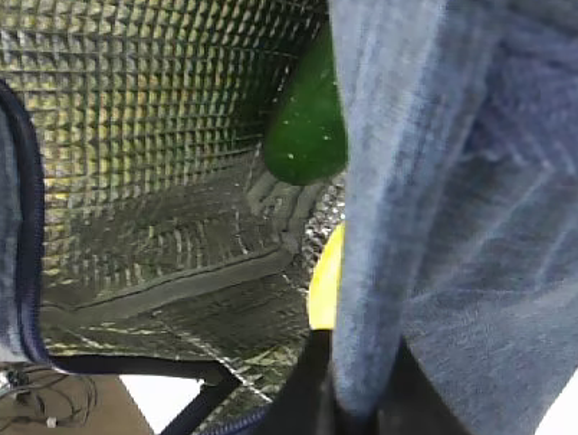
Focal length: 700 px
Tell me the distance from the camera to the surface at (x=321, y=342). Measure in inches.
4.3
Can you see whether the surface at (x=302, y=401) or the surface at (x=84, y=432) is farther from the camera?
surface at (x=84, y=432)
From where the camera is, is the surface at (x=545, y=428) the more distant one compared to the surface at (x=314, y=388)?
yes
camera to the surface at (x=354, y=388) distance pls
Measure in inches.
3.7
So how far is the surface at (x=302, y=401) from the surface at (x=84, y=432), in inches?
63.8
